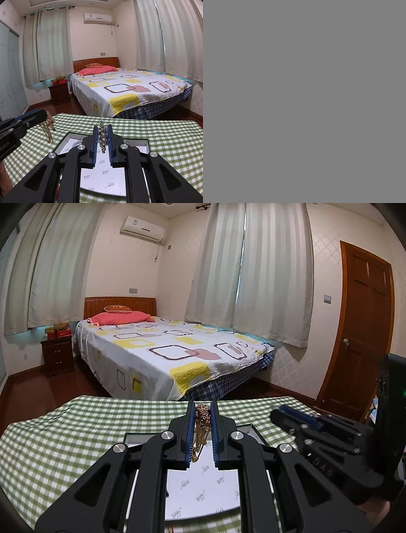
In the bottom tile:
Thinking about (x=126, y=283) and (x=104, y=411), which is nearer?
(x=104, y=411)

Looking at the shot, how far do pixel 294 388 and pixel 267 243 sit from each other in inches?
68.59

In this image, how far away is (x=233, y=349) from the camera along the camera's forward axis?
1.19 meters

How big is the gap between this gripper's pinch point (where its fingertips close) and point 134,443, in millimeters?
287

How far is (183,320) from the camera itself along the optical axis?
7.856 feet

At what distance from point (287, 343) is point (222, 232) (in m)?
1.71

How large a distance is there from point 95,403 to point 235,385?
0.84m

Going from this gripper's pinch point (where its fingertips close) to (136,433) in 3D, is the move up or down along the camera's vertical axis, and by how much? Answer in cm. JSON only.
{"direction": "down", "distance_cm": 12.0}

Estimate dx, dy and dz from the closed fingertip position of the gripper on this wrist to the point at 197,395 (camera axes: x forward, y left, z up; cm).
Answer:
(56.2, 2.2, -9.3)

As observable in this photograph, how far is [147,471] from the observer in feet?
0.17

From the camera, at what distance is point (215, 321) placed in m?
1.96

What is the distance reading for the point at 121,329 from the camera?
1358mm

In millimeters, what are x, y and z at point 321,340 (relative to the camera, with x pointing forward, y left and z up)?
(1313, -1265, 286)

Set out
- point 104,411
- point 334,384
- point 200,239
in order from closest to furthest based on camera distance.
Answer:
point 104,411
point 334,384
point 200,239

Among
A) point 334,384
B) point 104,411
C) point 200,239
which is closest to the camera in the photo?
point 104,411

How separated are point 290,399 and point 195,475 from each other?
575 millimetres

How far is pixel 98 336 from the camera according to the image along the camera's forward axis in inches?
41.57

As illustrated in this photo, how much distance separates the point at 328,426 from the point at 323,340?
1.68 metres

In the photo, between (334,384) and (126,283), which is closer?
(334,384)

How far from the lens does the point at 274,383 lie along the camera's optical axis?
1741 mm

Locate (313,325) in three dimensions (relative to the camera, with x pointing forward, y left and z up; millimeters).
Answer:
(1328, -1190, 438)

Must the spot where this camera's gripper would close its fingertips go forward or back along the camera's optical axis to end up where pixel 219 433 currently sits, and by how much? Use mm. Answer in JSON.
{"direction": "back", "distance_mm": 48}

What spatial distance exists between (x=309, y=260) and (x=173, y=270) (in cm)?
212.7

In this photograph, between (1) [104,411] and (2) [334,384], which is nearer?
(1) [104,411]

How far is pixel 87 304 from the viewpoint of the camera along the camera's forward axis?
1658mm

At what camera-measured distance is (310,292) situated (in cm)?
122.1

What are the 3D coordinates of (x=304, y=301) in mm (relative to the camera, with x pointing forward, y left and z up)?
(1248, -1030, 666)
